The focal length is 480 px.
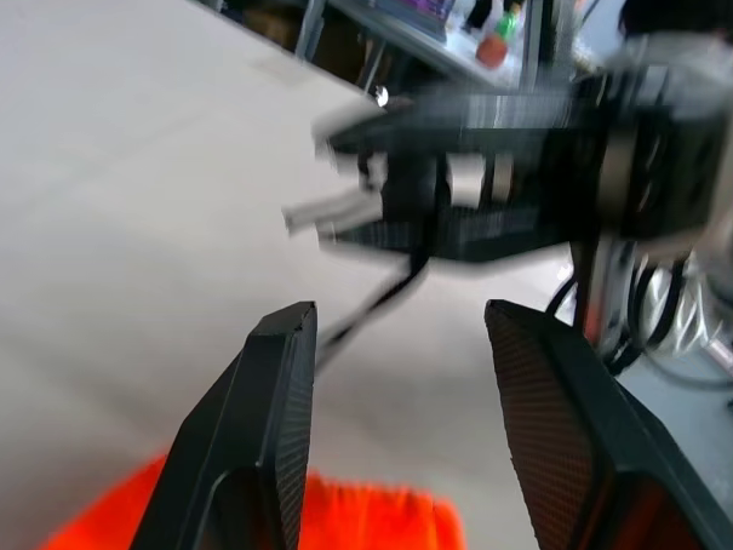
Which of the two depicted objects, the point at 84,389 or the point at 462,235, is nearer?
the point at 462,235

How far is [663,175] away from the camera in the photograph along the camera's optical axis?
11.2cm

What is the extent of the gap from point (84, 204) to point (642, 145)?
276mm

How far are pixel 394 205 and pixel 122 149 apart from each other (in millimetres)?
288

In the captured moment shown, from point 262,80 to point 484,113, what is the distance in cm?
46.6

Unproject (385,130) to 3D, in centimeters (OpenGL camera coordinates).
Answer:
(0.4, 2.8, -9.2)

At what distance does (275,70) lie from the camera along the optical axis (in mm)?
551

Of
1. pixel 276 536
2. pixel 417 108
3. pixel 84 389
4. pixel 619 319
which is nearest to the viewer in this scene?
pixel 276 536

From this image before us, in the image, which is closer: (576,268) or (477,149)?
(477,149)

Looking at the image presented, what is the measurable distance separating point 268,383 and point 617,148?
0.320ft

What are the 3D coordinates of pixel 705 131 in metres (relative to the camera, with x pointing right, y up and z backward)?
(0.078, 0.033, -0.111)

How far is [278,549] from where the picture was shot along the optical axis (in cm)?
6.4

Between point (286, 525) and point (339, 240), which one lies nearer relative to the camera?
point (286, 525)

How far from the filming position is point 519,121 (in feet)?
0.353

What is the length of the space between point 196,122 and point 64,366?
250 millimetres

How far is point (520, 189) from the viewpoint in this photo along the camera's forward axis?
0.129 metres

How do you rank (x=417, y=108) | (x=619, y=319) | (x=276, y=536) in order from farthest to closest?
(x=619, y=319), (x=417, y=108), (x=276, y=536)

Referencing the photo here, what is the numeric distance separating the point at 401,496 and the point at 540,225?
0.134 meters

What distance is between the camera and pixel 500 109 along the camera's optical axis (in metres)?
0.103

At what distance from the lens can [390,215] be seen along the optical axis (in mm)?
101

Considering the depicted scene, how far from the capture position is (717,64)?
0.386 feet

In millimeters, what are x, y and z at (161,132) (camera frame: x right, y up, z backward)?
(-154, 107, -356)

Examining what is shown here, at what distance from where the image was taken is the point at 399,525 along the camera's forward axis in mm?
189
